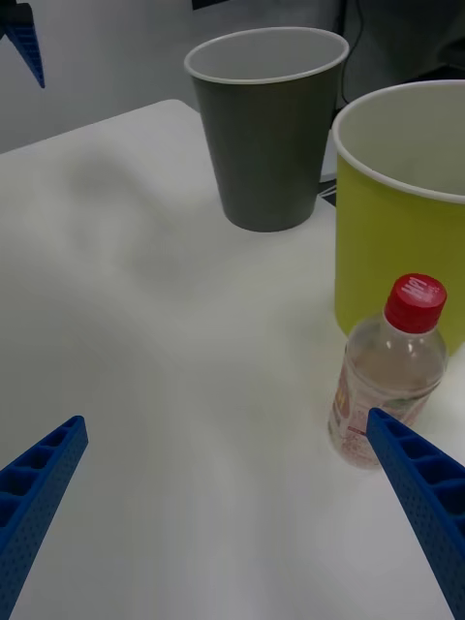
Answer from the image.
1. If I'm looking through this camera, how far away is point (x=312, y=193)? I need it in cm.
57.9 centimetres
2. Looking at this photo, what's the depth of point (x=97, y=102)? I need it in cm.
167.6 centimetres
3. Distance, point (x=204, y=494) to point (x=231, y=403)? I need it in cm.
9.8 centimetres
